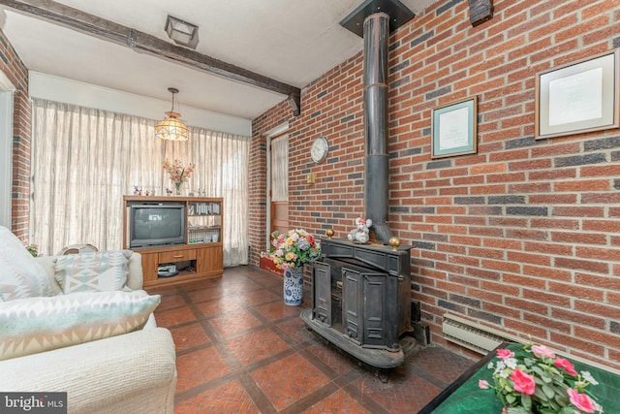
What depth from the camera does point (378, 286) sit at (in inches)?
70.7

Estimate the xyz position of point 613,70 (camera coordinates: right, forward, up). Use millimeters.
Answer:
(1554, 1302, 699)

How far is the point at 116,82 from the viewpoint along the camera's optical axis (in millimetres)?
3387

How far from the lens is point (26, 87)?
3045 millimetres

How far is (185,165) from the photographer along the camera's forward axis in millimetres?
4168

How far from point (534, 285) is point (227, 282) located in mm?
3412

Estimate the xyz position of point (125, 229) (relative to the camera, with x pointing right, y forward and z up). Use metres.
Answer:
(-2.50, 3.45, -0.30)

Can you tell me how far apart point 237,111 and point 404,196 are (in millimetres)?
3402

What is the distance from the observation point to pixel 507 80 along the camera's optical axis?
5.46 feet

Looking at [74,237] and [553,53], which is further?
[74,237]

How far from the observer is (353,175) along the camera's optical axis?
2.71 m

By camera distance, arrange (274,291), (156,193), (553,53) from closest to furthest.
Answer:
1. (553,53)
2. (274,291)
3. (156,193)

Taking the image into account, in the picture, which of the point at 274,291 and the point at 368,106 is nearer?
the point at 368,106

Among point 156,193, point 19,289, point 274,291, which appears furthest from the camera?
point 156,193

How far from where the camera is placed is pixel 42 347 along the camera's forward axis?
79 cm

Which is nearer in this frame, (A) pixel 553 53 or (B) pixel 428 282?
(A) pixel 553 53

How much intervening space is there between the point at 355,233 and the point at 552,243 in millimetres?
1206

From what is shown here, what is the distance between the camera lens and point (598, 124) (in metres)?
1.34

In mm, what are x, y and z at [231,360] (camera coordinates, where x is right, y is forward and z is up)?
(-580, 1870, -1125)

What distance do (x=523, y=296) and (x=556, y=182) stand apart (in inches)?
28.2

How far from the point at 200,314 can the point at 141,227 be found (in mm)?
1784

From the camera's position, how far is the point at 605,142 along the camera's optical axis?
1337 millimetres

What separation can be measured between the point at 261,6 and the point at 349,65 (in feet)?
3.53
